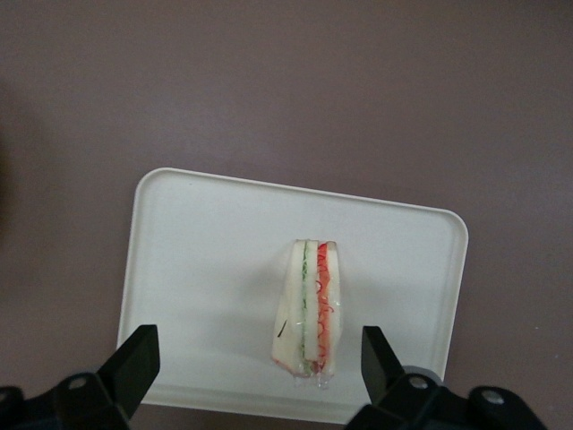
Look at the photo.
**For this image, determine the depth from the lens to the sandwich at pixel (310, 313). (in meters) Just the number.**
0.357

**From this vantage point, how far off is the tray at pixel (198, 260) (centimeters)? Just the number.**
39.0

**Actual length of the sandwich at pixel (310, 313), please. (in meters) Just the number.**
0.144

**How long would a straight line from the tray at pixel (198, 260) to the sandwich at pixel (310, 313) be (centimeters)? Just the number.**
13.8

